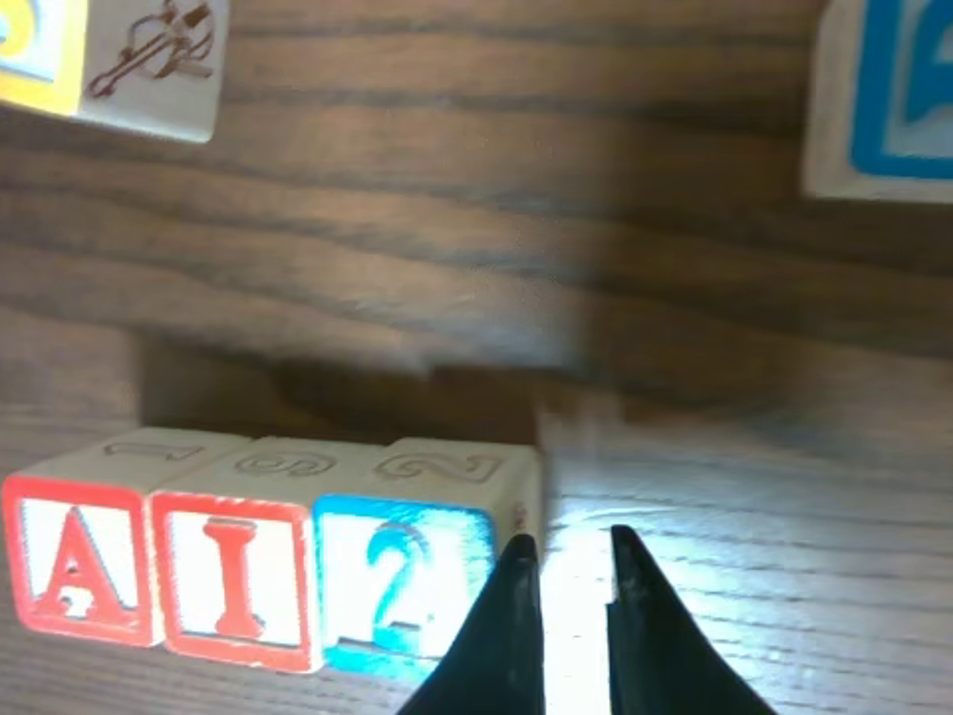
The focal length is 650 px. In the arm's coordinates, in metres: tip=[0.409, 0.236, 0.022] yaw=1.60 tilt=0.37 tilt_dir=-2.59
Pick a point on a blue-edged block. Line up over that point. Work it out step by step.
Blue-edged block: at (406, 553)
Spot straight below the gripper: (584, 523)
Gap right in the picture ≈ -0.022 m
Gap up in the picture ≈ 0.005 m, after correcting for the viewing angle (in raw pixels, the point is below the landing spot)
Picture right, in the arm's axes = (cos(yaw), sin(yaw)) = (cos(1.60), sin(1.60)) = (-0.029, 1.000)
Picture up, in the arm's axes = (-sin(yaw), cos(yaw)) = (-1.000, -0.029)
Move = gap right * picture right + gap up * picture up = -0.022 * (-0.029, 1.000) + 0.005 * (-1.000, -0.029) = (-0.004, -0.022) m
Goal = tip + move = (0.409, 0.236) + (-0.004, -0.022) = (0.405, 0.214) m
Length of the move = sqrt((-0.004)^2 + (-0.022)^2) = 0.022 m
Lined up already (within 0.02 m)? 0.022 >= 0.02, so no
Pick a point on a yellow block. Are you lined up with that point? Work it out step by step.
Yellow block: at (2, 42)
Spot straight below the gripper: (584, 523)
Gap right in the picture ≈ -0.083 m
Gap up in the picture ≈ 0.080 m
Picture right, in the arm's axes = (cos(yaw), sin(yaw)) = (cos(1.60), sin(1.60)) = (-0.029, 1.000)
Picture up, in the arm's axes = (-sin(yaw), cos(yaw)) = (-1.000, -0.029)
Move = gap right * picture right + gap up * picture up = -0.083 * (-0.029, 1.000) + 0.080 * (-1.000, -0.029) = (-0.078, -0.085) m
Goal = tip + move = (0.409, 0.236) + (-0.078, -0.085) = (0.331, 0.151) m
Length of the move = sqrt((-0.078)^2 + (-0.085)^2) = 0.115 m
Lined up (within 0.02 m)? 0.115 >= 0.02, so no
